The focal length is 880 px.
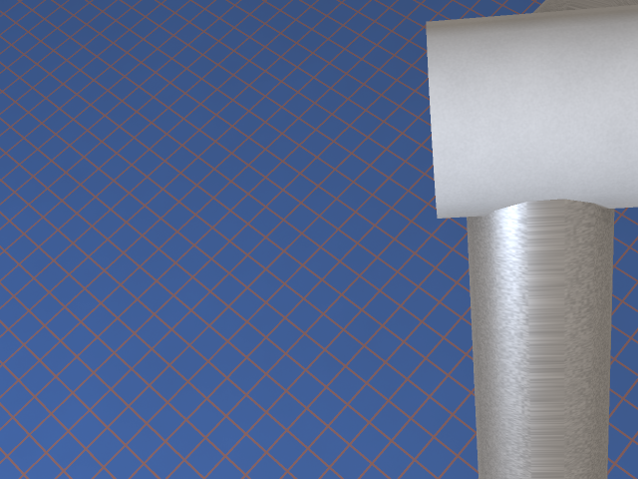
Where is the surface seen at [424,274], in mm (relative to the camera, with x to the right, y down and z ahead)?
(69, 23, 582)

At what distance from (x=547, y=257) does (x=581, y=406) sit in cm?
5.1

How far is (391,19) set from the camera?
0.702 metres

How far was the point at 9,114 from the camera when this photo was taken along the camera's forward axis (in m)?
0.711

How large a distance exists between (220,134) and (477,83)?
0.465 meters

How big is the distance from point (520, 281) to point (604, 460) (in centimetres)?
7.4

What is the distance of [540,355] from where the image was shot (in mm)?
251

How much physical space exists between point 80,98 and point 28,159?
6.5 centimetres

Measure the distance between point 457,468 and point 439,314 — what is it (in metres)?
0.100

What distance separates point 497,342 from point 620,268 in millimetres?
337

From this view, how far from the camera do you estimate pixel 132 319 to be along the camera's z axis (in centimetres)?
59.8

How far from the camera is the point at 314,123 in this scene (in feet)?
2.167

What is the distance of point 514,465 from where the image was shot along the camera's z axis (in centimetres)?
27.0

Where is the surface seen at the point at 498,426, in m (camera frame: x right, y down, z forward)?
(0.055, 0.057, 0.269)

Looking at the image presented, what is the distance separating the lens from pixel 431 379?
0.544 meters

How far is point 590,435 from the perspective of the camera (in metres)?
0.264

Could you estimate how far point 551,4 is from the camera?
0.855 ft

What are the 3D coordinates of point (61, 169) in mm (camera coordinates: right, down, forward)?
(-194, -53, 675)

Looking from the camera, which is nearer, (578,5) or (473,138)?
(473,138)
